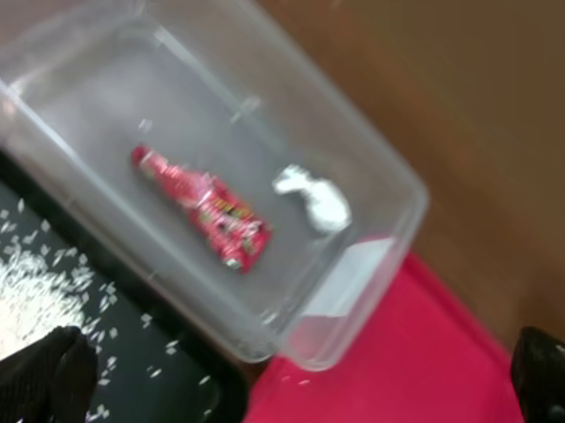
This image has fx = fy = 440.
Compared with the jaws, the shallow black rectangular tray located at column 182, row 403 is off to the left.
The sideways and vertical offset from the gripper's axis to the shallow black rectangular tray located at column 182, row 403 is 91 mm to the left and 212 mm down.
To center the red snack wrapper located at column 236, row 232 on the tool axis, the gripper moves 58 mm to the left and 121 mm down.
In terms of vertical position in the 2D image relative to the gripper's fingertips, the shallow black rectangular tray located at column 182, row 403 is further down.
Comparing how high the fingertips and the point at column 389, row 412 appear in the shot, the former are higher.
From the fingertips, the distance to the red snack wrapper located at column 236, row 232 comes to 285 mm.
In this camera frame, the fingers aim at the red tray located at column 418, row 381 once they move down.
